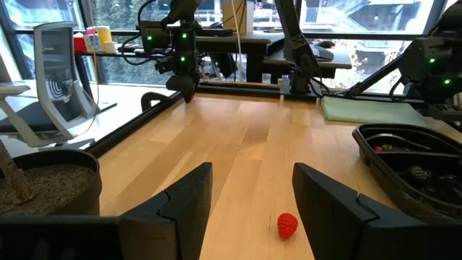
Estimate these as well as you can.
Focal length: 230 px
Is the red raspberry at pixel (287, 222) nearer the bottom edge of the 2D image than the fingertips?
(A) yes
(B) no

A

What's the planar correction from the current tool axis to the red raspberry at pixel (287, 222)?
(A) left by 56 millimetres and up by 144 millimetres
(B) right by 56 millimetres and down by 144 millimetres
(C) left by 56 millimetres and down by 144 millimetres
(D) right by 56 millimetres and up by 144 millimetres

B

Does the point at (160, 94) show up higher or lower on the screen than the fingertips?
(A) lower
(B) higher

B

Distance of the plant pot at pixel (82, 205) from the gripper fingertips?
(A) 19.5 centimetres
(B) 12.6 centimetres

A

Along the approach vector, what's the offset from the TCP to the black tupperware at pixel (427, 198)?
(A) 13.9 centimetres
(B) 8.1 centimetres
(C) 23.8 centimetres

A

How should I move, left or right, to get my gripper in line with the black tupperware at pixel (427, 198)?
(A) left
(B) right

B

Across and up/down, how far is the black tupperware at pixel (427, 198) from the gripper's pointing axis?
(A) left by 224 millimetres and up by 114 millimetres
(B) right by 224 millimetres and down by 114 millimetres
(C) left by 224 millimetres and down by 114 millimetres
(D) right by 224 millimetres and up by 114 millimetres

B

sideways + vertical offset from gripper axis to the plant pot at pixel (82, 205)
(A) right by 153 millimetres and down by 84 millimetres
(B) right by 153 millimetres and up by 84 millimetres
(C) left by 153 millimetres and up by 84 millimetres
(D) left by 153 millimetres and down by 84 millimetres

D

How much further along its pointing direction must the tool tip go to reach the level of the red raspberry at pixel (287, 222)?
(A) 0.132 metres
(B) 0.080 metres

A

